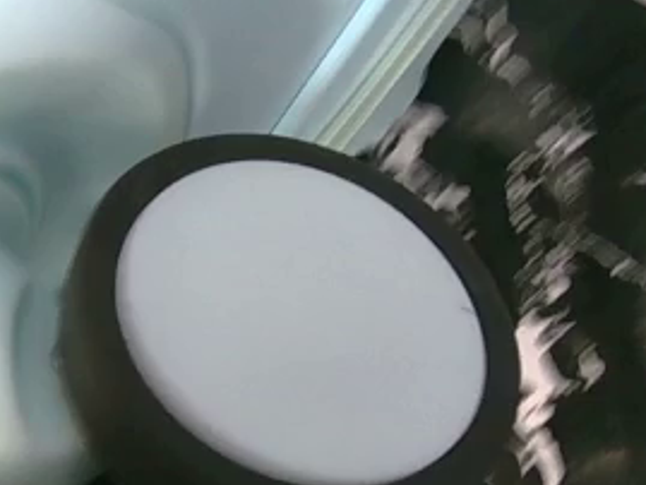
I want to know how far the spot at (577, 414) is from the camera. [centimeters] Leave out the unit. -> 31.0
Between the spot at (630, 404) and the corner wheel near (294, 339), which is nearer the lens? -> corner wheel near (294, 339)
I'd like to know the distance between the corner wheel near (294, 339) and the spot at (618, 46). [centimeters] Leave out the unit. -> 22.8
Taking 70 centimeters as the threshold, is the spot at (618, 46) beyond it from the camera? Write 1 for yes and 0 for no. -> 0
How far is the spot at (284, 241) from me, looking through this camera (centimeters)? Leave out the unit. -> 10.9
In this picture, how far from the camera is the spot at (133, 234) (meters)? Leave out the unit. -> 0.104
